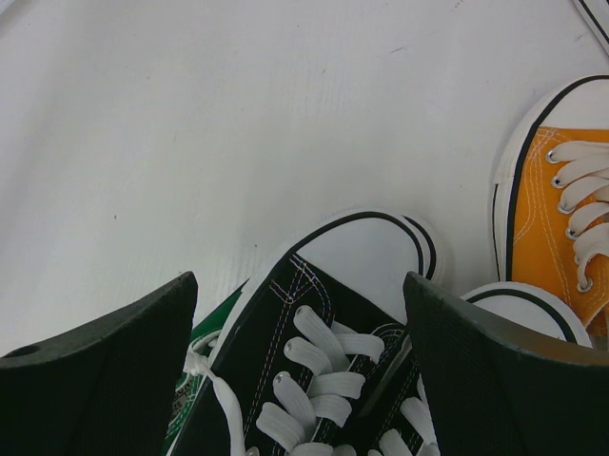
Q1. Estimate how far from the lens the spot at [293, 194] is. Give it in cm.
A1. 29.9

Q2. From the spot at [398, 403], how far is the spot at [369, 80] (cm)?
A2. 24.5

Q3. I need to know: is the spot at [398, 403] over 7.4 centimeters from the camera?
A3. yes

